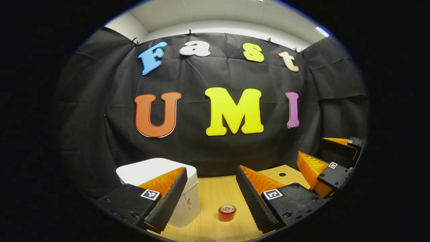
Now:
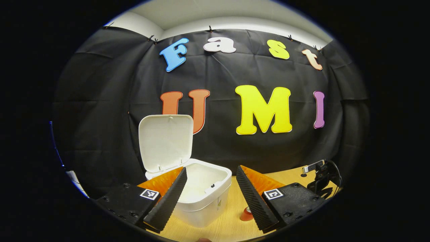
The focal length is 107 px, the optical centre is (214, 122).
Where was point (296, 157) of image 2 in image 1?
[271, 157]
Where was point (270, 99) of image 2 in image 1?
[240, 100]
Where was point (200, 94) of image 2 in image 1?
[171, 96]
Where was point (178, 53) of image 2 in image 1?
[155, 57]
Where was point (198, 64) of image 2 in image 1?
[172, 67]
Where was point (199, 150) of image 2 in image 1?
[171, 151]
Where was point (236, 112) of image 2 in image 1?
[206, 114]
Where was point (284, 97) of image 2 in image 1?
[254, 99]
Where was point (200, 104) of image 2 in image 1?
[171, 106]
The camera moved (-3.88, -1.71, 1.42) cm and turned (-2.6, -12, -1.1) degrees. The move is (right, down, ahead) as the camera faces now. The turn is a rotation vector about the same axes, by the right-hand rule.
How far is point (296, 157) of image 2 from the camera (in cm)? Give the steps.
Same point in image 1: (271, 157)
Lens distortion: too large to triangulate
Depth ≈ 50.9 cm
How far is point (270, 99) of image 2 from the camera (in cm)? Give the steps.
Same point in image 1: (240, 100)
Lens distortion: too large to triangulate
Depth ≈ 50.8 cm
